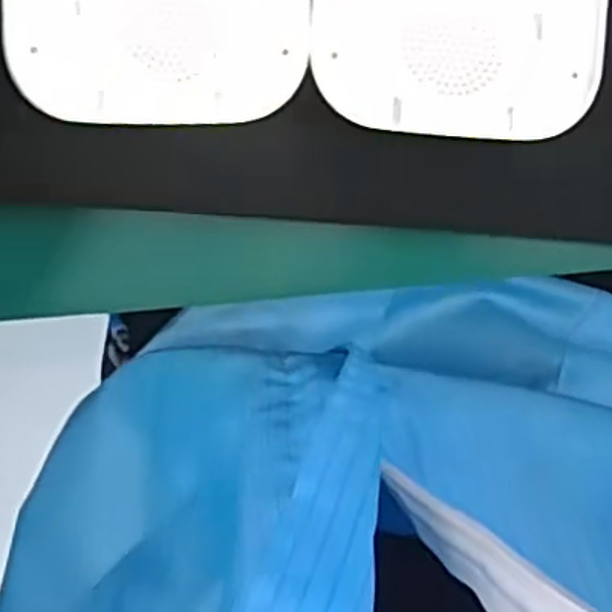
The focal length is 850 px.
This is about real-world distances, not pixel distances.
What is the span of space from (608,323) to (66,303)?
0.839ft

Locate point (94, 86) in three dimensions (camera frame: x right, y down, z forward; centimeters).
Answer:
(-6.7, -7.2, 28.1)

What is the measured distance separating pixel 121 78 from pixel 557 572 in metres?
0.199

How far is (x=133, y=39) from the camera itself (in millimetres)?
280

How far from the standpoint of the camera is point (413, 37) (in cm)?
27.4

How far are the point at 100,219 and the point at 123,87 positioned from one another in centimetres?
15.4

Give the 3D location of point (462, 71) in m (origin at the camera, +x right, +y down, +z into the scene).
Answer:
(0.052, -0.079, 0.275)

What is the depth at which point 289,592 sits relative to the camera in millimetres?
181

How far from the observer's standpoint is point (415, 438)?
26.2cm

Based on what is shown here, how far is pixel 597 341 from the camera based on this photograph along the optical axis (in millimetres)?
396

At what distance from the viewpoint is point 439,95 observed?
0.275m

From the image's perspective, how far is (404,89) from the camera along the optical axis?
10.82 inches

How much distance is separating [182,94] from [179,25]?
0.075 ft

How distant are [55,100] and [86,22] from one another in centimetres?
2.7

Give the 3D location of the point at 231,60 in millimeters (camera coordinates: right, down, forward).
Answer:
(-24, -81, 277)

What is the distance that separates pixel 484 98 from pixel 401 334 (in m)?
0.145

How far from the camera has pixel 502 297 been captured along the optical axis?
40.6 cm

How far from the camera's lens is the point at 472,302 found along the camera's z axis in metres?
0.406
